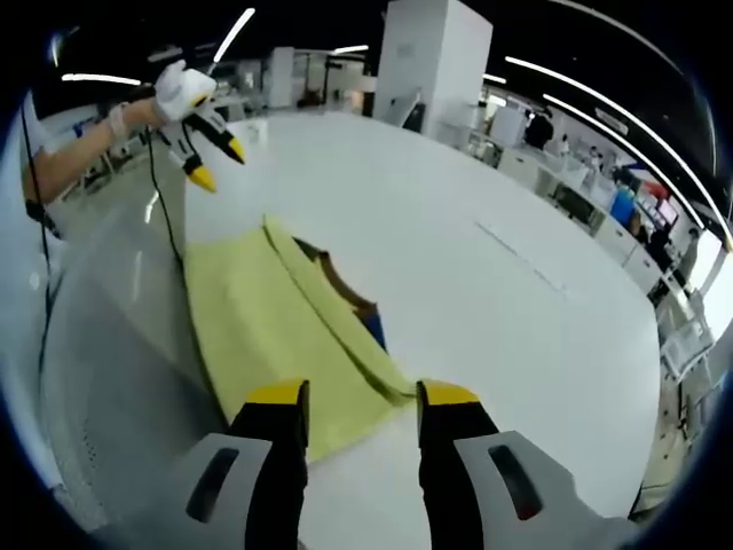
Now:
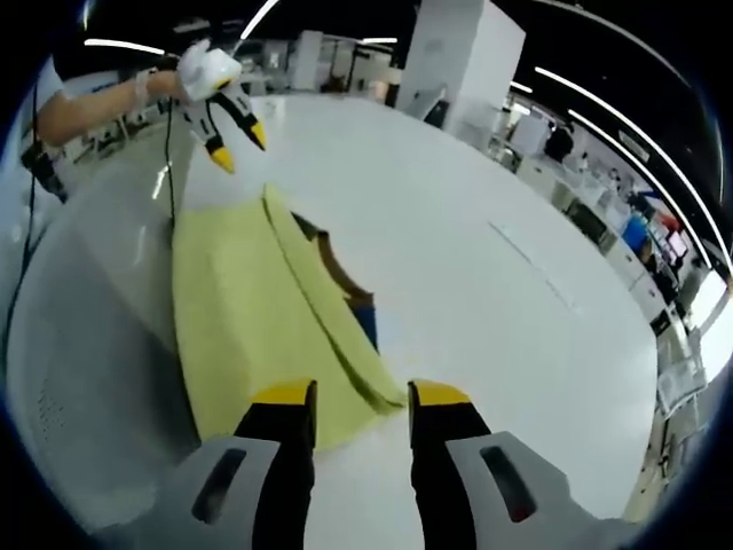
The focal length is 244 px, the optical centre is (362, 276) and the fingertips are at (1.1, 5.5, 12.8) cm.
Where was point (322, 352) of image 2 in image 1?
[340, 361]
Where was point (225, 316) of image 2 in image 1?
[248, 340]
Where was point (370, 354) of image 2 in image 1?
[382, 357]
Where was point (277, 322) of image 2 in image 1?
[296, 339]
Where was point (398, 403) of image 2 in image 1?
[412, 396]
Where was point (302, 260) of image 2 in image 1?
[309, 280]
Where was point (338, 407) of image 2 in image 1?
[360, 406]
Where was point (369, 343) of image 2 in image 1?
[380, 347]
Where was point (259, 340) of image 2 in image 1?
[283, 357]
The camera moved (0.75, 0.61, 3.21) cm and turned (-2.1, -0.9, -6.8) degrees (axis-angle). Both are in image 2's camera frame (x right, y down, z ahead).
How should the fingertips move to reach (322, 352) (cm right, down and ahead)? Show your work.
In image 1: (340, 361)
Lens distortion: small
With the camera's turn undone = (340, 361) rotated by (2.1, 0.9, 6.8) degrees = (335, 348)
Parallax in x = 335 - 322 = 13 px
Pixels from centre = 335 - 362 = -27 px
Depth = (focal length * move right - pixels from centre * move ahead) / parallax = (244 * 0.75 - (-27) * 3.21) / 13 = (183 - (-86.67)) / 13 = 269.67 / 13 = 20.7 cm
Right of the camera ~ -3.5 cm
Down from the camera ~ 6.7 cm
Offset = (right, down, depth) - fingertips = (-3.5, 6.7, 20.7) - (1.1, 5.5, 12.8) = (-4.6, 1.2, 7.9) cm
Is that point where the fingertips would close? no
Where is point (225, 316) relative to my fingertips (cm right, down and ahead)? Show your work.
In image 1: (248, 340)
Lens distortion: too large to triangulate
Estimated depth ~ 20.8 cm
Right of the camera ~ -13.3 cm
Down from the camera ~ 3.9 cm
Offset = (right, down, depth) - fingertips = (-13.3, 3.9, 20.8) - (1.1, 5.5, 12.8) = (-14.4, -1.6, 8.0) cm
Is that point where the fingertips would close? no
